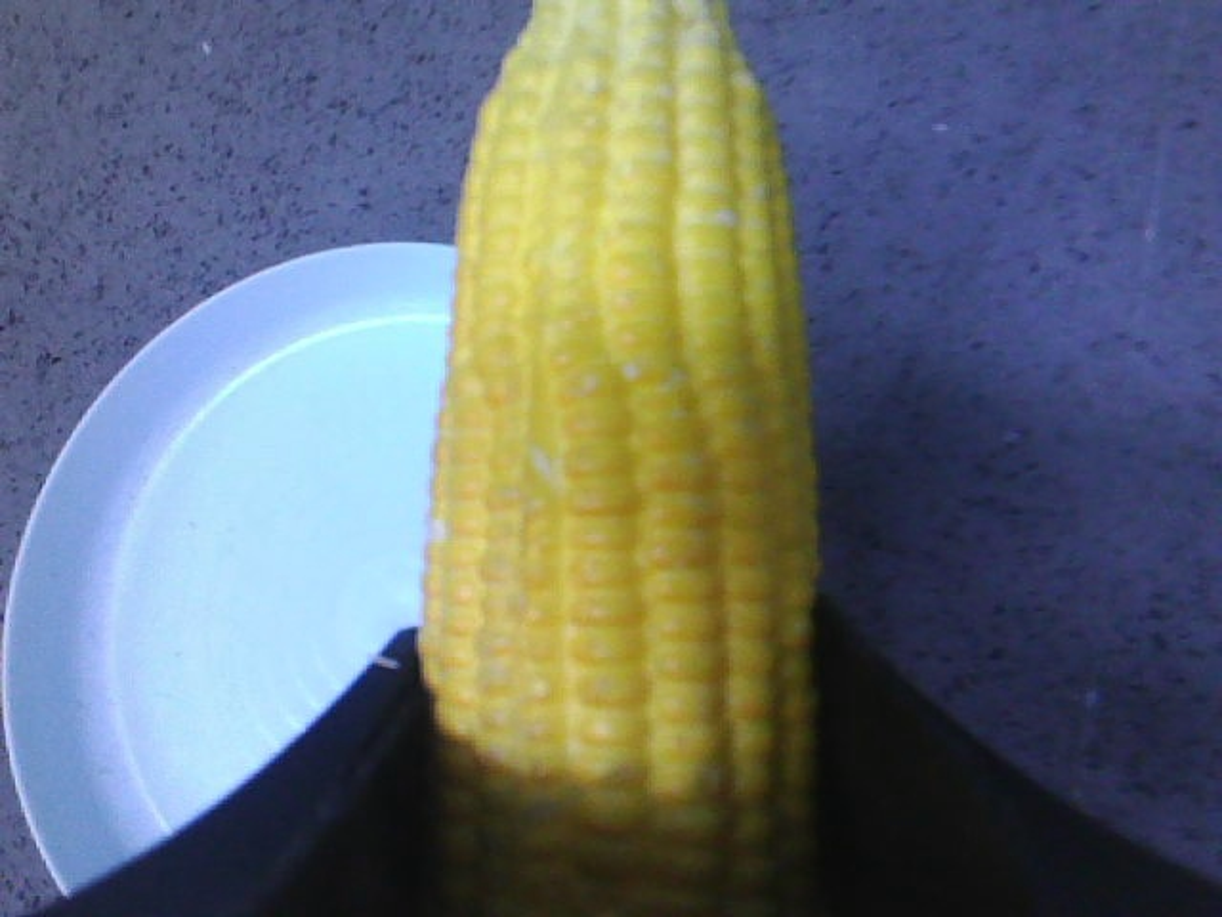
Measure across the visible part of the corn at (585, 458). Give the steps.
Physical span ≈ 4.2 cm
Opposite edges: (436, 458), (812, 458)
Span in pixels = 812 - 436 = 376 px
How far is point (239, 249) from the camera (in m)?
0.274
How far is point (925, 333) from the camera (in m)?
0.235
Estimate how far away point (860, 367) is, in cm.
23.6
